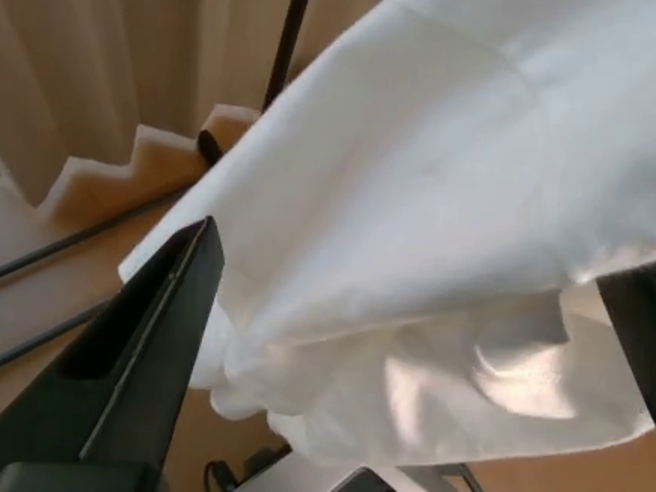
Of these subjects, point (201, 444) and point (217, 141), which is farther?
point (217, 141)

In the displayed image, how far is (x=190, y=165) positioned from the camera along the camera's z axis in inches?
50.11

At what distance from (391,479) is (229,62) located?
0.95 m

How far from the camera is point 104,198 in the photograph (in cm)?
117.9

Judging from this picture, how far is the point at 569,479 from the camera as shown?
115.5 cm

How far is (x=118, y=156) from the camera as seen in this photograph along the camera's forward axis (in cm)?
114.1

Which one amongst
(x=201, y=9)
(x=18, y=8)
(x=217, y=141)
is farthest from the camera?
(x=217, y=141)

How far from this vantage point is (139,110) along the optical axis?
1144 millimetres

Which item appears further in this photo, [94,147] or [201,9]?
[94,147]

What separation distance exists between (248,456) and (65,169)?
764 millimetres

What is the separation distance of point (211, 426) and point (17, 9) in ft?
2.69

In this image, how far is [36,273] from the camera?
108.3 cm

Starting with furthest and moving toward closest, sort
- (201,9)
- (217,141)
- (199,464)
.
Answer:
(217,141) → (199,464) → (201,9)

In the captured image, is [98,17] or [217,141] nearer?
[98,17]

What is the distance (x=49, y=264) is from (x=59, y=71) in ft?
1.40

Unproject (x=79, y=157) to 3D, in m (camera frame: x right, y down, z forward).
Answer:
(-0.548, -0.195, 1.135)

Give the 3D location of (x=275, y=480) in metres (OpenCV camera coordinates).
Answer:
(-0.089, 0.398, 0.838)

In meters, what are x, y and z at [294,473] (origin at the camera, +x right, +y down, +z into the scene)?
(-0.057, 0.392, 0.850)

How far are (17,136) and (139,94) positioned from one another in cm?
26.9

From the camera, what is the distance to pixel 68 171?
1.17 metres

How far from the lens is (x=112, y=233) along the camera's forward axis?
115.7cm

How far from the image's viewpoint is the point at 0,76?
80.1 cm

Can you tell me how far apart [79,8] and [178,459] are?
836 mm
